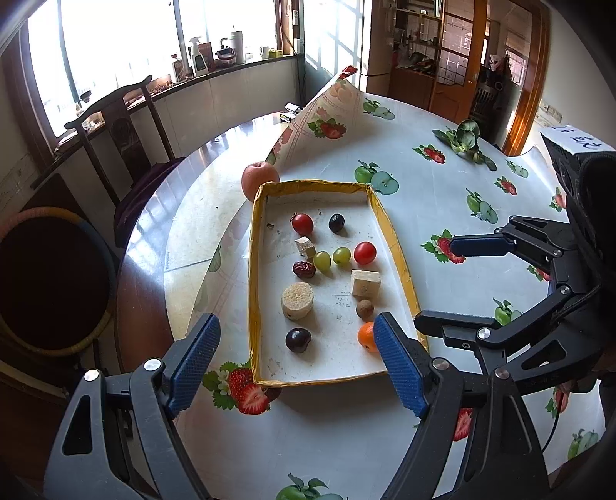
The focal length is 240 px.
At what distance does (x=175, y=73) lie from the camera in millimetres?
838

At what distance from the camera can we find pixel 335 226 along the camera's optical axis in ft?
1.164

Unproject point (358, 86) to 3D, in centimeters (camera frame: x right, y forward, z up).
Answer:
(43.6, 132.6, 116.0)

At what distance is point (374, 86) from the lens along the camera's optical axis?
4.472 feet

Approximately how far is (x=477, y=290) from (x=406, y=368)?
0.317m

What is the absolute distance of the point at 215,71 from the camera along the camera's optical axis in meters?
1.004

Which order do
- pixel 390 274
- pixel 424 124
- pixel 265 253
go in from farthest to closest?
pixel 424 124 → pixel 265 253 → pixel 390 274

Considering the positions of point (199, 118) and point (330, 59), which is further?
point (330, 59)

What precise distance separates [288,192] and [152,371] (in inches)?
13.60

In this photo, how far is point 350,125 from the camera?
1.654 feet

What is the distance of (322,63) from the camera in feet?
4.398

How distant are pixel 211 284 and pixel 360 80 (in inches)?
66.15

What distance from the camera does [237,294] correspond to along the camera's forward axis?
1.001ft

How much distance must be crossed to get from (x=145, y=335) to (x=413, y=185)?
1.808 ft

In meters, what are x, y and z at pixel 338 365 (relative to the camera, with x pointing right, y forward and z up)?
(0.047, 0.240, -0.126)

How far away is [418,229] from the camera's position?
0.368 m

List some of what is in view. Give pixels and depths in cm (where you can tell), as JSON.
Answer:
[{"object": "wooden chair", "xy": [116, 127], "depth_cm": 70.0}, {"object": "hoop", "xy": [50, 284]}, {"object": "fruit-print cloth", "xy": [424, 192], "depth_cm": 41.5}, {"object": "apple", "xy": [259, 179], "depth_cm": 37.5}, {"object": "red date", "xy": [303, 269], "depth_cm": 30.2}]

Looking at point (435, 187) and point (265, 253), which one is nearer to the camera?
point (265, 253)
